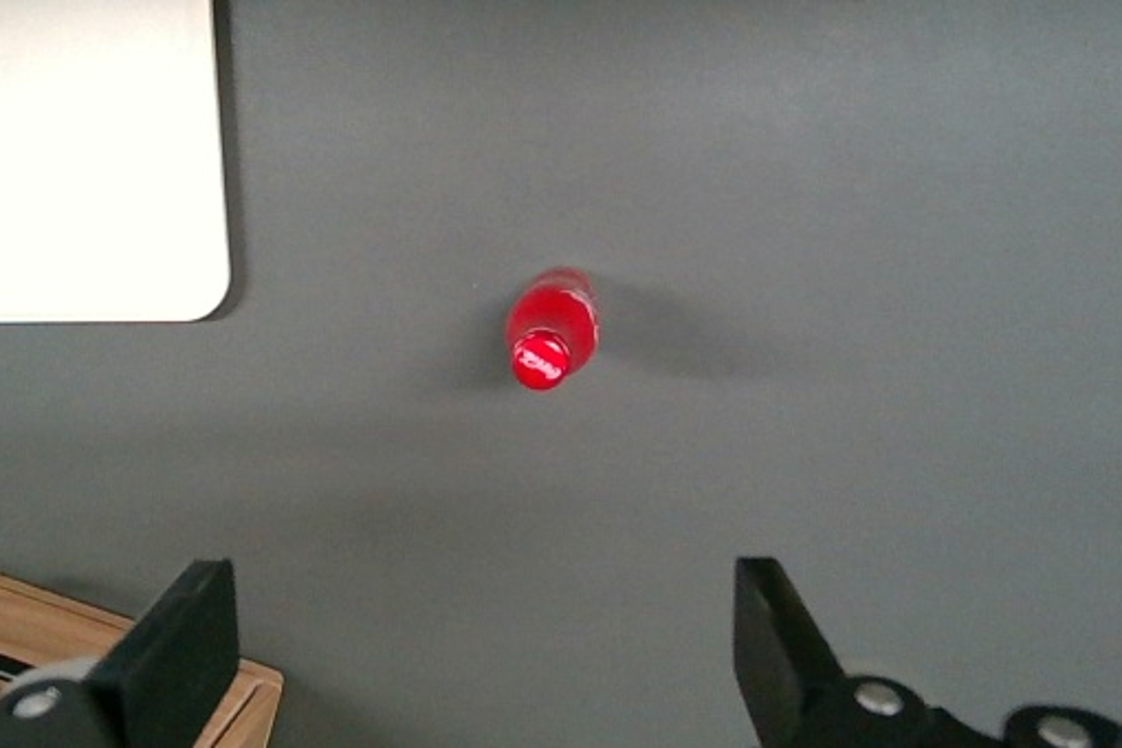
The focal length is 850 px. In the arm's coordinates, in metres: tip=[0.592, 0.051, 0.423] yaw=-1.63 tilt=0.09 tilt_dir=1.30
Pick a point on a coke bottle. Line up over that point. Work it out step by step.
Coke bottle: pixel (551, 331)
Going straight down, the gripper lands at: (559, 332)
Offset right in the picture ≈ -0.003 m
Offset up in the picture ≈ 0.001 m
Picture right, in the arm's axes = (cos(yaw), sin(yaw)) = (cos(-1.63), sin(-1.63)) = (-0.059, -0.998)
Picture up, in the arm's axes = (-sin(yaw), cos(yaw)) = (0.998, -0.059)
Move = offset right × picture right + offset up × picture up = -0.003 × (-0.059, -0.998) + 0.001 × (0.998, -0.059) = (0.001, 0.003) m
Target = tip + move = (0.592, 0.051) + (0.001, 0.003) = (0.593, 0.054) m
Distance to move = √(0.001² + 0.003²) = 0.003 m
Lined up before moving (within 0.02 m)? 0.003 < 0.02, so yes
